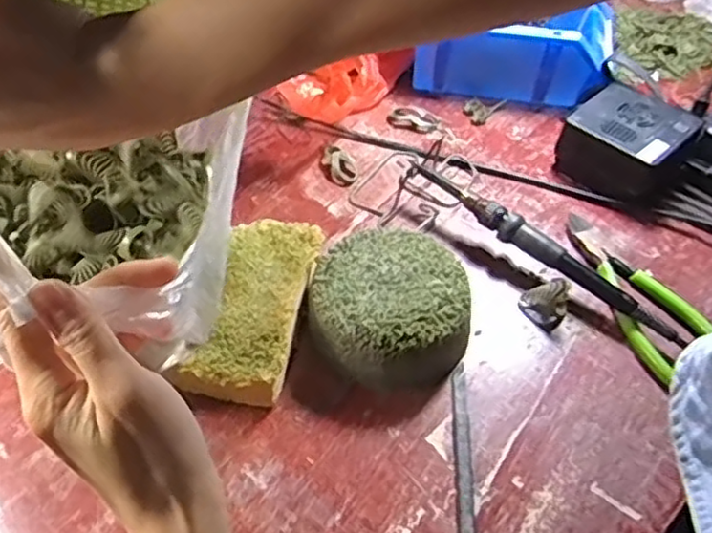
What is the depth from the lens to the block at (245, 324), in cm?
45.9
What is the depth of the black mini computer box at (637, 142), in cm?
53.4
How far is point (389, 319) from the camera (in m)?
0.430
